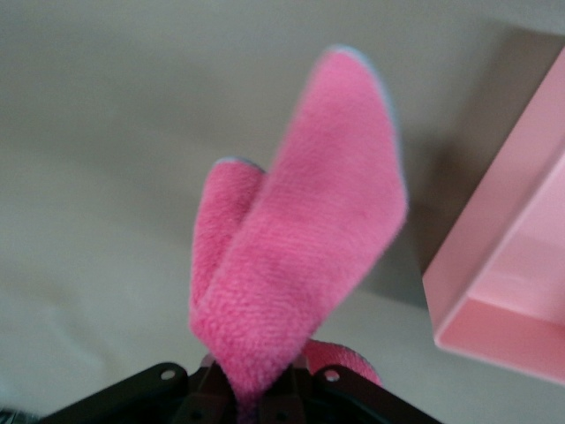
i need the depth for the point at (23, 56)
It's about 36.0 cm away.
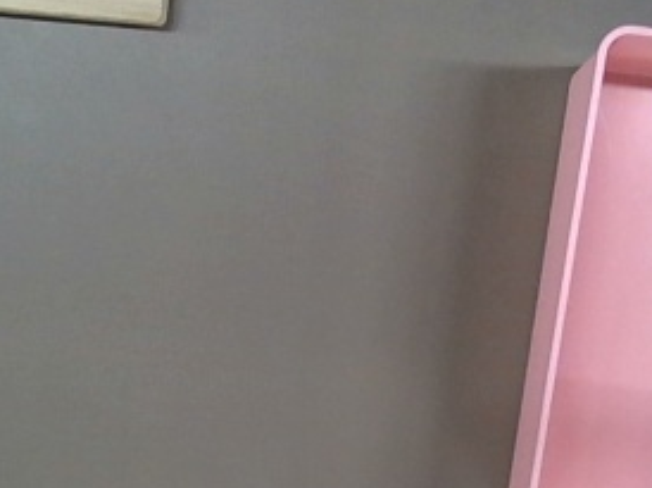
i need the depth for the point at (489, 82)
It's about 56.7 cm away.
